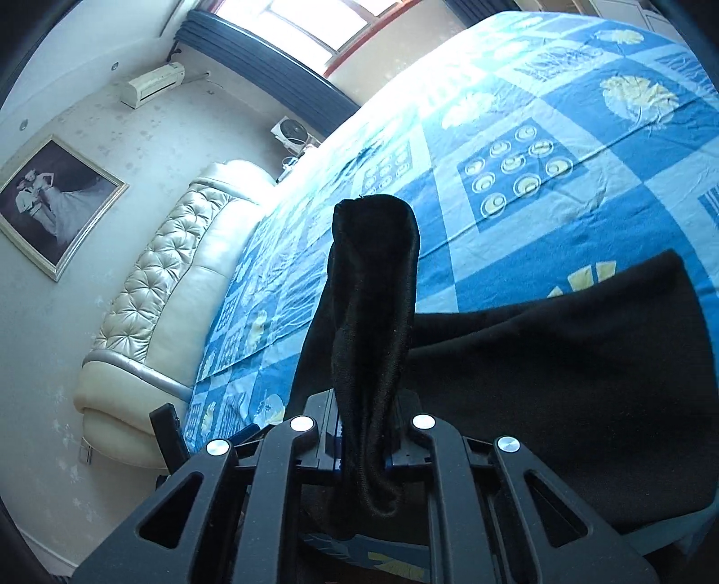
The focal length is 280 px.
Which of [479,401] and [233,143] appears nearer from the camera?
[479,401]

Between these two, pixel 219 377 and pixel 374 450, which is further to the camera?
pixel 219 377

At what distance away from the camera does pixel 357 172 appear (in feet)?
2.216

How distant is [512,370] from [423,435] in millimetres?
116

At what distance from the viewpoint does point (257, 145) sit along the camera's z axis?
225.9 centimetres

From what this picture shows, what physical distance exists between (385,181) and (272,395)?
46.5cm

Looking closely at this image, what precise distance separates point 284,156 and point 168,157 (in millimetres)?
1201

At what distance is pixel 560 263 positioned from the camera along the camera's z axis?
18.3cm

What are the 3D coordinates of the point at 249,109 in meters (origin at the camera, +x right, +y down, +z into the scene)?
(-1.300, -2.169, 2.358)

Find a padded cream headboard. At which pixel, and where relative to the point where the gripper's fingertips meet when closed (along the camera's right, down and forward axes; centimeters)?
(179,279), offset (-93.6, -14.9, 103.7)

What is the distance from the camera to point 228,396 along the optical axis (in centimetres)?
63.5

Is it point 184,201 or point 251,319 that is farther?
point 184,201

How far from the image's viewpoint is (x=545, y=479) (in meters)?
0.048

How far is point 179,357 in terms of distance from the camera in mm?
987

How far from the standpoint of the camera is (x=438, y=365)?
203 mm

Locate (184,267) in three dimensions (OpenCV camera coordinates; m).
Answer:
(-0.941, -0.179, 1.210)

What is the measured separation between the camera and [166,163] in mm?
1515

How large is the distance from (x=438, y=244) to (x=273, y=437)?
0.287m

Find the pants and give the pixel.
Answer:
(372, 287)
